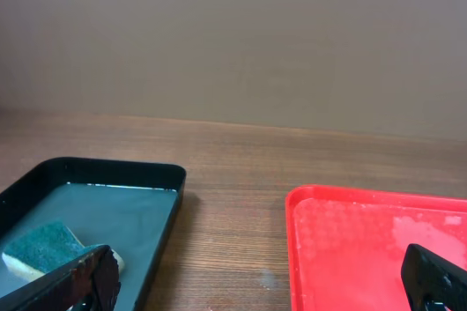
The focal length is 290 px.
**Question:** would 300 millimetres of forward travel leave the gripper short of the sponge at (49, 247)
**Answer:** no

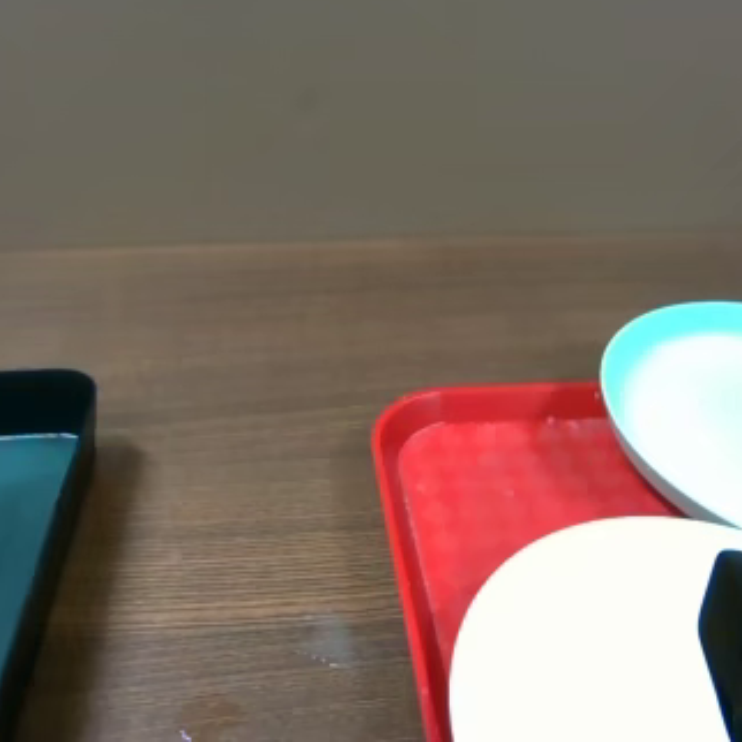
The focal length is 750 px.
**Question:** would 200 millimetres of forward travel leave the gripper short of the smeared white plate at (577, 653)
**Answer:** no

